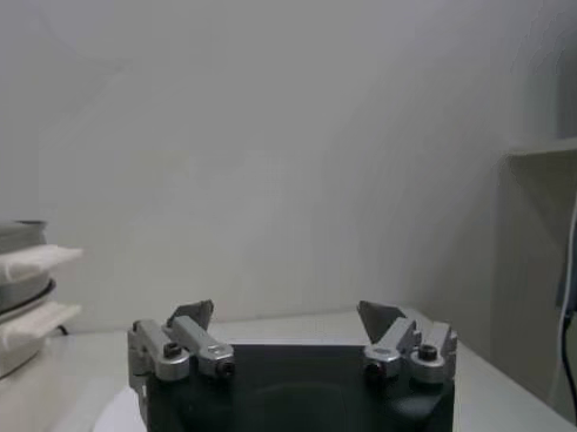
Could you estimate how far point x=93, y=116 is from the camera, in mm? 649 mm
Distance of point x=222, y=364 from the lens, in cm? 13.9 cm
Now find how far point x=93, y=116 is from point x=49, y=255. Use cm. 37.8 cm
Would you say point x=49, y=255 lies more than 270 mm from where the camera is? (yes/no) Yes
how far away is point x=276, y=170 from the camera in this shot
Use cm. 69.5 cm
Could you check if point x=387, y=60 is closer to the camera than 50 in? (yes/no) Yes
